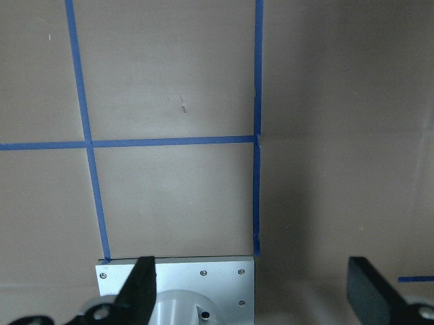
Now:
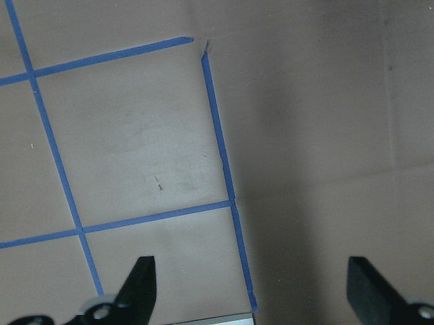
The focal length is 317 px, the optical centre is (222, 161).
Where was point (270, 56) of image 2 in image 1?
out of view
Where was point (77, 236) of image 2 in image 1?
[84, 149]
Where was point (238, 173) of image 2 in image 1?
[269, 108]
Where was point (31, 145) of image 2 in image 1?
[48, 37]
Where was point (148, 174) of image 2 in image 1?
[174, 92]
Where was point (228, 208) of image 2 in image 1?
[251, 144]
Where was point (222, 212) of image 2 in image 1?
[243, 147]
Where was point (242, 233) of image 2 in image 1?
[260, 173]
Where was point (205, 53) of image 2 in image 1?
out of view
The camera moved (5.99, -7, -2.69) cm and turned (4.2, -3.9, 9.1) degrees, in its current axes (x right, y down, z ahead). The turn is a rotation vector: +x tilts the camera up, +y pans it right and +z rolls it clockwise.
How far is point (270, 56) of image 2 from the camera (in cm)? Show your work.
In image 1: out of view, so can't triangulate
Estimated depth ≈ 42.0 cm
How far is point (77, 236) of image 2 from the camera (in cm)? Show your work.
In image 1: (84, 149)
Lens distortion: small
With the camera's turn undone = (84, 149) rotated by (-4.2, 3.9, -9.1) degrees = (110, 192)
Disparity in y = 192 - 236 = -44 px
Pixels from centre = 192 - 161 = 31 px
Depth = (focal length * move down - pixels from centre * move ahead) / disparity = (317 * (-7) - 31 * (-2.69)) / (-44) = (-2219 - (-83.39)) / (-44) = -2135.61 / (-44) = 48.5 cm
